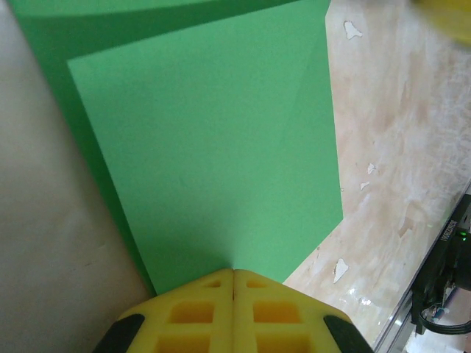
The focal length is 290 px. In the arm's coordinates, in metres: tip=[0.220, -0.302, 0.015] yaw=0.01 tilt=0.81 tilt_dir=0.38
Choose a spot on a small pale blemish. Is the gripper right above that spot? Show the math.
Small pale blemish: at (352, 32)
Going straight down, the gripper lands at: (228, 281)
Gap right in the image ≈ 0.069 m
Gap up in the image ≈ 0.089 m
Image right, in the arm's axes = (cos(yaw), sin(yaw)) = (cos(0.01), sin(0.01)) = (1.000, 0.010)
Image up, in the arm's axes = (-sin(yaw), cos(yaw)) = (-0.010, 1.000)
Move = gap right × image right + gap up × image up = 0.069 × (1.000, 0.010) + 0.089 × (-0.010, 1.000) = (0.068, 0.090) m
Target = tip + move = (0.220, -0.302) + (0.068, 0.090) = (0.288, -0.212) m
Length of the move = √(0.068² + 0.090²) = 0.113 m
Lined up (within 0.02 m)? 0.113 ≥ 0.02, so no
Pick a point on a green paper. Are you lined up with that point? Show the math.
Green paper: at (211, 117)
Going straight down, the gripper lands at: (228, 281)
Gap right in the image ≈ -0.007 m
Gap up in the image ≈ 0.052 m
Image right, in the arm's axes = (cos(yaw), sin(yaw)) = (cos(0.01), sin(0.01)) = (1.000, 0.010)
Image up, in the arm's axes = (-sin(yaw), cos(yaw)) = (-0.010, 1.000)
Move = gap right × image right + gap up × image up = -0.007 × (1.000, 0.010) + 0.052 × (-0.010, 1.000) = (-0.008, 0.052) m
Target = tip + move = (0.220, -0.302) + (-0.008, 0.052) = (0.212, -0.250) m
Length of the move = √((-0.008)² + 0.052²) = 0.053 m
Lined up (within 0.02 m)? 0.053 ≥ 0.02, so no
